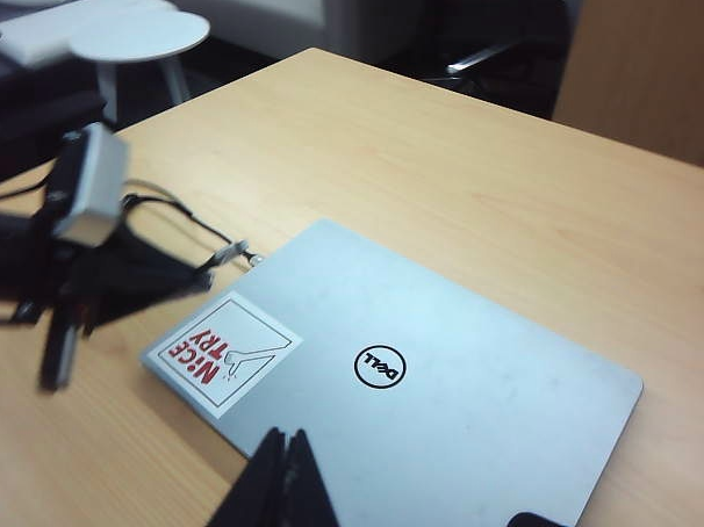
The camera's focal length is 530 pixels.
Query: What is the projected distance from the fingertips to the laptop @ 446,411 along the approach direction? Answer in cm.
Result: 20.2
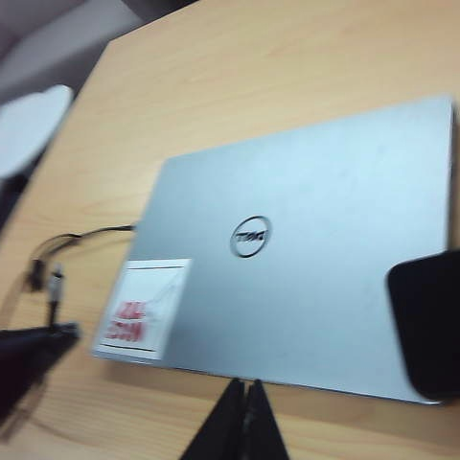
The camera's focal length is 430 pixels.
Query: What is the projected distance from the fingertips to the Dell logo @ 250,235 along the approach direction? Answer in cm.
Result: 25.0
